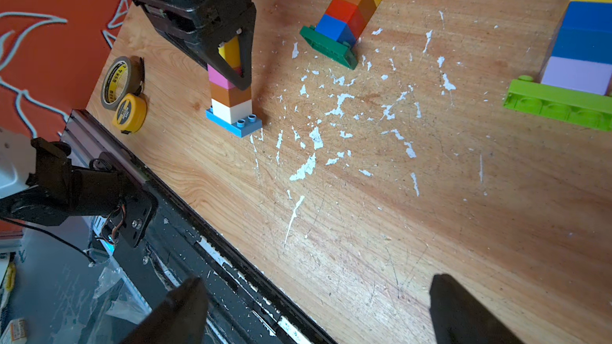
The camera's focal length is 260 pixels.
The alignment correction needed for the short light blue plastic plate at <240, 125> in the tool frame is 9.1 cm left and 3.5 cm down.
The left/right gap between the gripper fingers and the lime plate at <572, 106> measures 17.0 cm right.
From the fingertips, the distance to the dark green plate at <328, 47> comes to 22.0 cm.
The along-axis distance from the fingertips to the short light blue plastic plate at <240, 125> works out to 21.7 cm.
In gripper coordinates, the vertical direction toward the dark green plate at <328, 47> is up.
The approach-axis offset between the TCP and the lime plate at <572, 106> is 10.6 cm.
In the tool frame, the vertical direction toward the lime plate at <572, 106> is up.
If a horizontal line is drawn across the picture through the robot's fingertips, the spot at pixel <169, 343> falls below it.
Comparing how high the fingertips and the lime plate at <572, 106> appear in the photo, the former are lower.
